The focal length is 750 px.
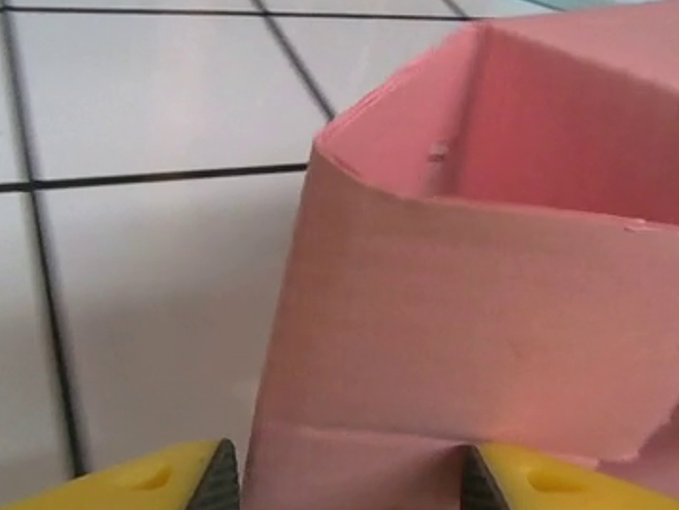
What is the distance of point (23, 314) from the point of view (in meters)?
0.170

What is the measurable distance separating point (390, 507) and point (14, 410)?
9.4 cm

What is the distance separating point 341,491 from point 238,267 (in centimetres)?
11.2

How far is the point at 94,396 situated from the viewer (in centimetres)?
15.9

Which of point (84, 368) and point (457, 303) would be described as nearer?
point (457, 303)

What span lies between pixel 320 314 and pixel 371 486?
2.5 centimetres

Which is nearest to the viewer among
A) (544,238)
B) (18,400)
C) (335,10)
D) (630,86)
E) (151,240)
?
(544,238)

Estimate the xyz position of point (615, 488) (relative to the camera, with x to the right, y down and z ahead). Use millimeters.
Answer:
(28, 23, 77)

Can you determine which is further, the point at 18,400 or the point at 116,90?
the point at 116,90

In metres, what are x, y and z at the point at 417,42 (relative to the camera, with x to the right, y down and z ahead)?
(0.033, -0.091, 0.316)

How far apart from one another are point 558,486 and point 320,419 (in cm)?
2.6

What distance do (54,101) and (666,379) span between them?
20.1 centimetres

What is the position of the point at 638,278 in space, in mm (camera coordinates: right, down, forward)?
(30, 2, 76)

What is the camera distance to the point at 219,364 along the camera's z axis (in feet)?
0.567

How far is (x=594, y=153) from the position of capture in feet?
0.345

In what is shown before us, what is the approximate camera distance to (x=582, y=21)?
12.1cm

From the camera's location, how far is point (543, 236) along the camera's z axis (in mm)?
72

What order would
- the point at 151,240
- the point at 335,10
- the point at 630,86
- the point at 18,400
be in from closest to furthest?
the point at 630,86, the point at 18,400, the point at 151,240, the point at 335,10

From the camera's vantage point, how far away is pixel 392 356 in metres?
0.080

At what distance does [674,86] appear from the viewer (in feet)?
0.308

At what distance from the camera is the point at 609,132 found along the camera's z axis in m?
0.102

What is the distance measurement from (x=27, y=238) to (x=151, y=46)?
0.106 m
